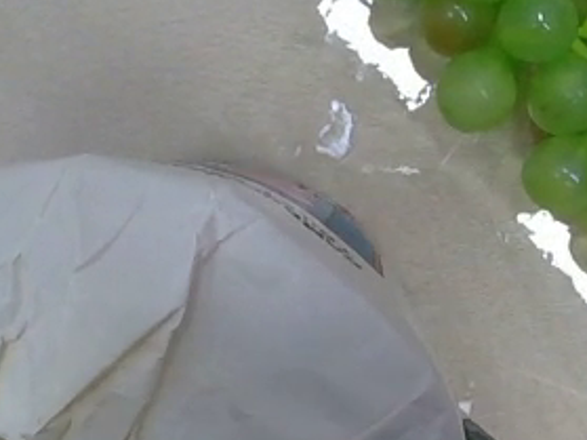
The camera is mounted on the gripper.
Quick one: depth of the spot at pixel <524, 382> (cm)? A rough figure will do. Approximately 22 centimeters.
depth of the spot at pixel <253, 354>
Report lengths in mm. It's 107 millimeters away.
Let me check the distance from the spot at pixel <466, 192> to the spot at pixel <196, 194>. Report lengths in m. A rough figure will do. That's roughly 0.12 meters.
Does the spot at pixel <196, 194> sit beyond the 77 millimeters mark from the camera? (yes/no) Yes.
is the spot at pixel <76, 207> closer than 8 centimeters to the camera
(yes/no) No.
